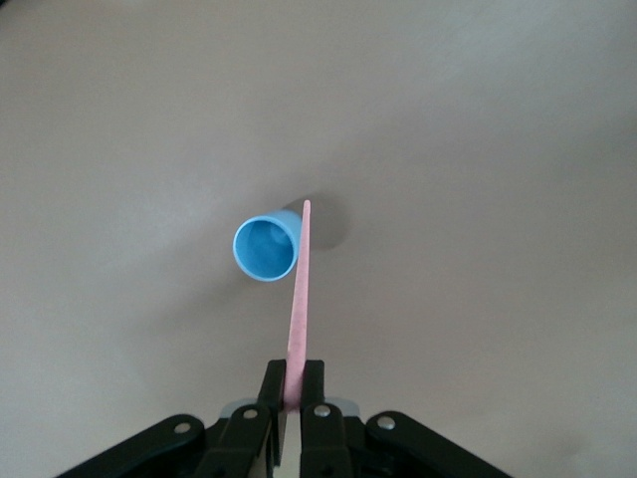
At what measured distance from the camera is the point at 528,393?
0.564 meters

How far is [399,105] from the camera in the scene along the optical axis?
482 mm

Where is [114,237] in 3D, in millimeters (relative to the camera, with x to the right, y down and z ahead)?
(-331, -5, 616)

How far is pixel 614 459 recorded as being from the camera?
1.872 ft

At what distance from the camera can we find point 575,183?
0.472m

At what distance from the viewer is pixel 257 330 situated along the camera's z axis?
61.6 cm

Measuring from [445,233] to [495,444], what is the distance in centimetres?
35.6

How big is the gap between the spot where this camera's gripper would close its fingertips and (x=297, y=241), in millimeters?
307

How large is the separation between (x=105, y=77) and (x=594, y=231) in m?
0.692

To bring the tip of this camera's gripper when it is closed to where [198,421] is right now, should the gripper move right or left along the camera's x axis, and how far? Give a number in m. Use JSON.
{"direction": "left", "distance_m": 0.025}

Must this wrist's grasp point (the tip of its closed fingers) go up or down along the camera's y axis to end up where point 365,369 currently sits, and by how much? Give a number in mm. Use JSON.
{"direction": "down", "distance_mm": 143}

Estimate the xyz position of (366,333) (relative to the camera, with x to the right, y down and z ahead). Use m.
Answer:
(0.069, 0.140, 0.583)

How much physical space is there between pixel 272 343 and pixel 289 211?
0.225 meters

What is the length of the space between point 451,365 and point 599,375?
201 mm

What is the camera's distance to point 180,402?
0.691 metres

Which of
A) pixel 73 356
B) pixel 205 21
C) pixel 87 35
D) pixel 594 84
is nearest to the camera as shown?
pixel 594 84

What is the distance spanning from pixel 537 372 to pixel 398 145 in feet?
1.257

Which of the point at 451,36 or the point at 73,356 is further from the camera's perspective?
the point at 73,356

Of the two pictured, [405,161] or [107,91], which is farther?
[107,91]

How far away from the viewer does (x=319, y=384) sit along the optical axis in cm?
13.7

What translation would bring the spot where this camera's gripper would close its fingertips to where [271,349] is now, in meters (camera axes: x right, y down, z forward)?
(-0.069, 0.115, 0.458)

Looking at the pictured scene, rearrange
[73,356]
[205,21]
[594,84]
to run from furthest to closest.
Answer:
[73,356] → [205,21] → [594,84]

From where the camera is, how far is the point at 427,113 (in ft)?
1.573

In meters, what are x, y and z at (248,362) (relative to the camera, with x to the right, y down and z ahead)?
(-0.120, 0.203, 0.638)

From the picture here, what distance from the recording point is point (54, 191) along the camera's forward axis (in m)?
0.612

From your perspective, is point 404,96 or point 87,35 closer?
point 404,96

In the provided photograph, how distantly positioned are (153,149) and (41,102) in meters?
0.189
